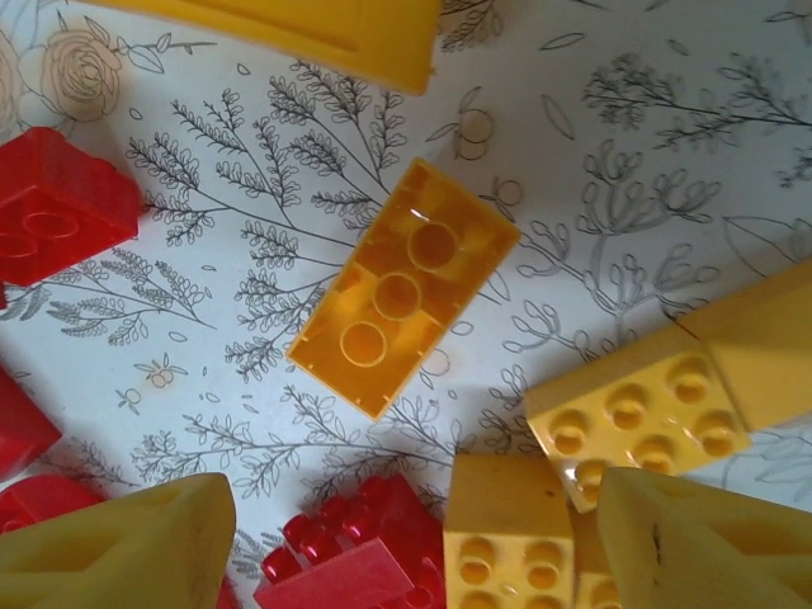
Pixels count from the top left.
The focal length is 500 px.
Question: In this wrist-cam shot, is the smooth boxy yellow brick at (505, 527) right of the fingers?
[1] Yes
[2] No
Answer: 1

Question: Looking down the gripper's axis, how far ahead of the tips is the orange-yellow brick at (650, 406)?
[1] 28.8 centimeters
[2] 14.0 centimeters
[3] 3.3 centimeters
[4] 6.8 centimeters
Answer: 3

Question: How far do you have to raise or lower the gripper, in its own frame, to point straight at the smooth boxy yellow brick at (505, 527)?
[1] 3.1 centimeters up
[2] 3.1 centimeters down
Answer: 2

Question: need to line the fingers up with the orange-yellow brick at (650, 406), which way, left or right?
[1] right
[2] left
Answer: 1

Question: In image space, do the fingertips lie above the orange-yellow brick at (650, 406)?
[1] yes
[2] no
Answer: 2

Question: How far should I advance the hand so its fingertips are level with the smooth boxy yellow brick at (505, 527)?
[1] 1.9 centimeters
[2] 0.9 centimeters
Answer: 1

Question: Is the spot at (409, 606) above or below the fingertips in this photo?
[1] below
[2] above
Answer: 1

